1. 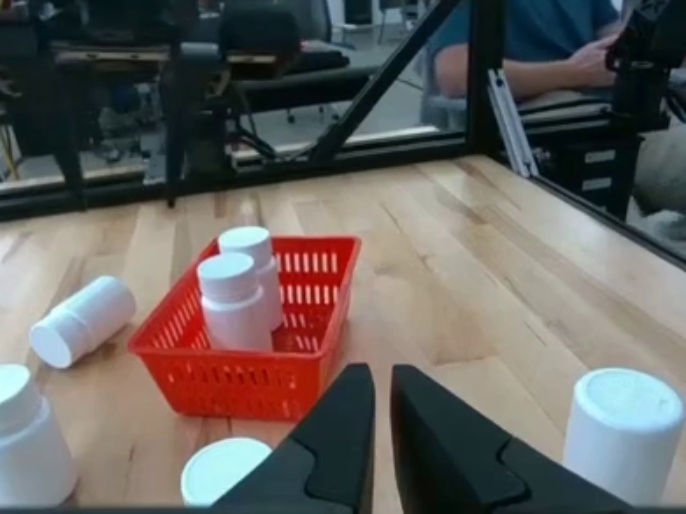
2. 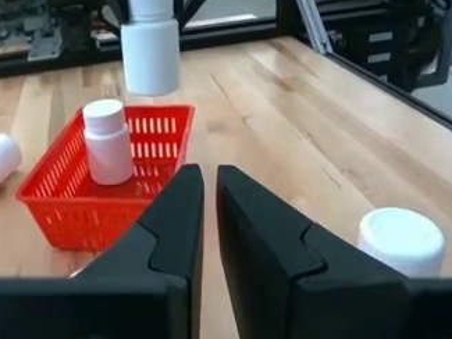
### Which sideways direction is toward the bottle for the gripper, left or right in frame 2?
left

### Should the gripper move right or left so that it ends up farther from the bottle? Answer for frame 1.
right

